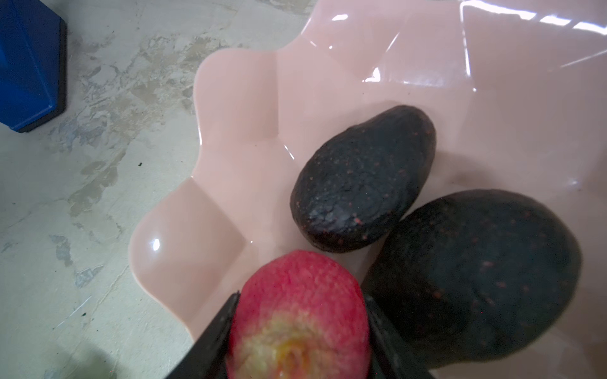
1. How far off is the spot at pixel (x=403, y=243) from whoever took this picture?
~0.096 metres
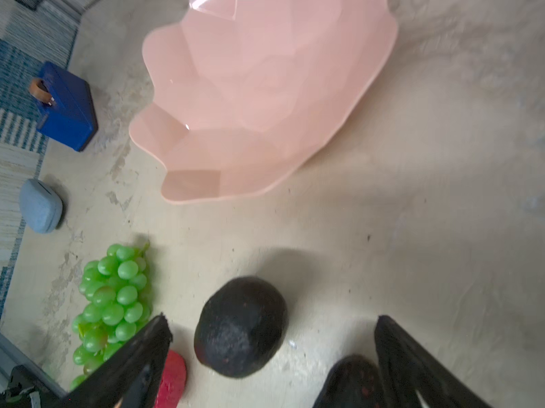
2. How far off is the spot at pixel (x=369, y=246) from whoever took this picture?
~0.174 metres
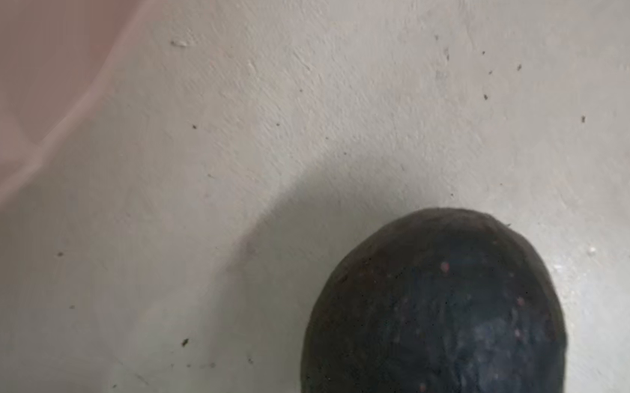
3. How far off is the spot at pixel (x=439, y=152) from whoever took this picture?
~0.154 metres
